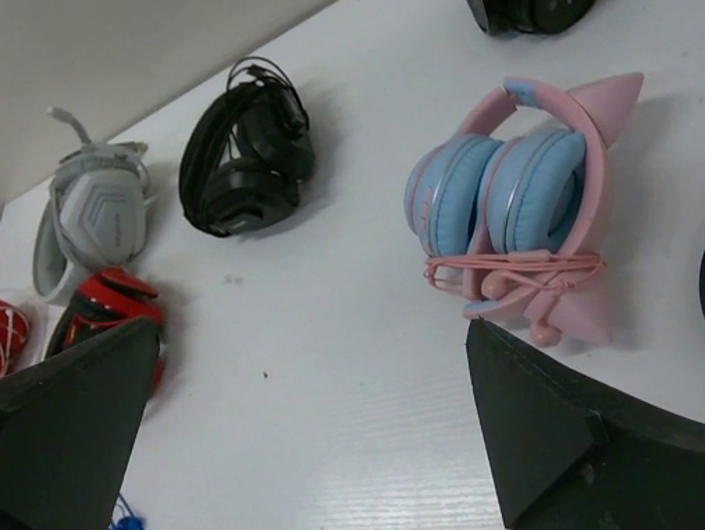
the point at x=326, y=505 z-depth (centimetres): 39.1
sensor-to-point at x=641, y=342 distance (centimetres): 32.5
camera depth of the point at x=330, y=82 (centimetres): 56.7
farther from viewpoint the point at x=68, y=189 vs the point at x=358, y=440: point at x=68, y=189
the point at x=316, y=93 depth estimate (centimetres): 57.2
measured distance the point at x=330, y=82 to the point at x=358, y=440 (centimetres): 36.1
